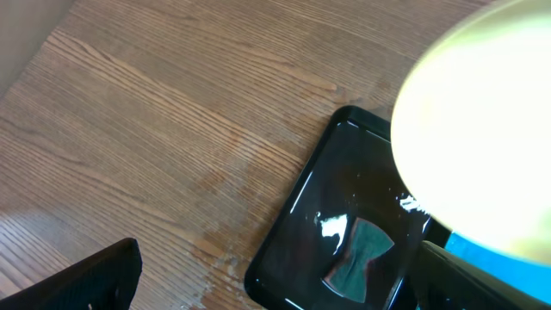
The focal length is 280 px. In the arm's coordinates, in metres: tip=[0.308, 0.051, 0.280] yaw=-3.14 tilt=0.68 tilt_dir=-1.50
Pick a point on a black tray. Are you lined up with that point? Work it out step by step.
Black tray: at (293, 250)
Going straight down, the gripper lands at: (286, 227)
Error right in the picture ≈ 0.009 m
Error up in the picture ≈ -0.028 m
Picture right, in the arm's axes = (cos(yaw), sin(yaw)) = (cos(-3.14), sin(-3.14)) = (-1.000, -0.002)
Picture up, in the arm's axes = (-sin(yaw), cos(yaw)) = (0.002, -1.000)
Move = error right × picture right + error up × picture up = 0.009 × (-1.000, -0.002) + (-0.028) × (0.002, -1.000) = (-0.009, 0.028) m
Goal = tip + move = (0.308, 0.051) + (-0.009, 0.028) = (0.299, 0.079) m
Length of the move = √((-0.009)² + 0.028²) = 0.029 m
Lined up (within 0.02 m)? 0.029 ≥ 0.02, so no
